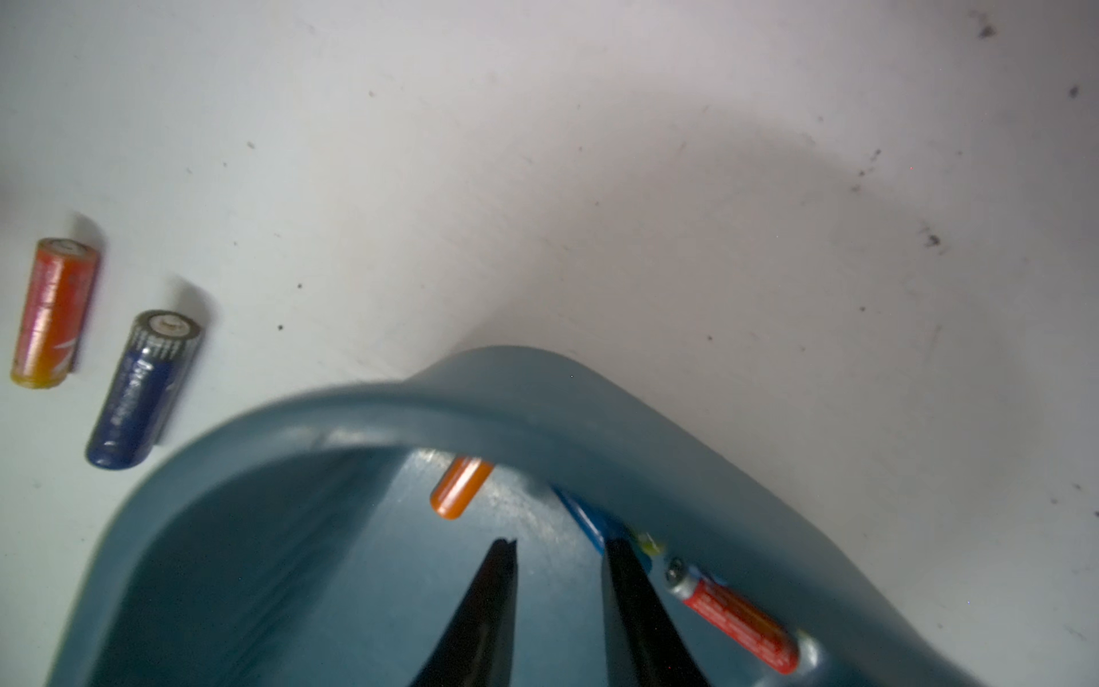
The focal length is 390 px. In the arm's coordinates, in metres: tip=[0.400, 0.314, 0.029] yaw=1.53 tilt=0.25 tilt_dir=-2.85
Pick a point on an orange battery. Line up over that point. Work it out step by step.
Orange battery: pixel (467, 473)
Going straight down, the gripper lands at: (556, 515)
Gap right in the picture ≈ -0.026 m
Gap up in the picture ≈ 0.013 m
Picture right, in the arm's axes = (cos(yaw), sin(yaw)) = (cos(1.53), sin(1.53)) = (0.041, 0.999)
Picture up, in the arm's axes = (-sin(yaw), cos(yaw)) = (-0.999, 0.041)
Move = gap right × picture right + gap up × picture up = -0.026 × (0.041, 0.999) + 0.013 × (-0.999, 0.041) = (-0.014, -0.025) m
Goal = tip + move = (0.400, 0.314) + (-0.014, -0.025) = (0.386, 0.289) m
Distance to move = √((-0.014)² + (-0.025)²) = 0.029 m
Lined up already (within 0.02 m)? 0.029 ≥ 0.02, so no
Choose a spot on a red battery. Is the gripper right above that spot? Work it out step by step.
Red battery: pixel (715, 602)
Going straight down, the gripper lands at: (556, 515)
Gap right in the picture ≈ 0.043 m
Gap up in the picture ≈ -0.016 m
Picture right, in the arm's axes = (cos(yaw), sin(yaw)) = (cos(1.53), sin(1.53)) = (0.041, 0.999)
Picture up, in the arm's axes = (-sin(yaw), cos(yaw)) = (-0.999, 0.041)
Move = gap right × picture right + gap up × picture up = 0.043 × (0.041, 0.999) + (-0.016) × (-0.999, 0.041) = (0.018, 0.042) m
Goal = tip + move = (0.400, 0.314) + (0.018, 0.042) = (0.418, 0.356) m
Distance to move = √(0.018² + 0.042²) = 0.046 m
Lined up (within 0.02 m)? 0.046 ≥ 0.02, so no
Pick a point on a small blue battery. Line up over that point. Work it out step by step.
Small blue battery: pixel (162, 344)
Going straight down, the gripper lands at: (556, 515)
Gap right in the picture ≈ -0.107 m
Gap up in the picture ≈ 0.046 m
Picture right, in the arm's axes = (cos(yaw), sin(yaw)) = (cos(1.53), sin(1.53)) = (0.041, 0.999)
Picture up, in the arm's axes = (-sin(yaw), cos(yaw)) = (-0.999, 0.041)
Move = gap right × picture right + gap up × picture up = -0.107 × (0.041, 0.999) + 0.046 × (-0.999, 0.041) = (-0.050, -0.105) m
Goal = tip + move = (0.400, 0.314) + (-0.050, -0.105) = (0.350, 0.209) m
Distance to move = √((-0.050)² + (-0.105)²) = 0.116 m
Lined up already (within 0.02 m)? 0.116 ≥ 0.02, so no
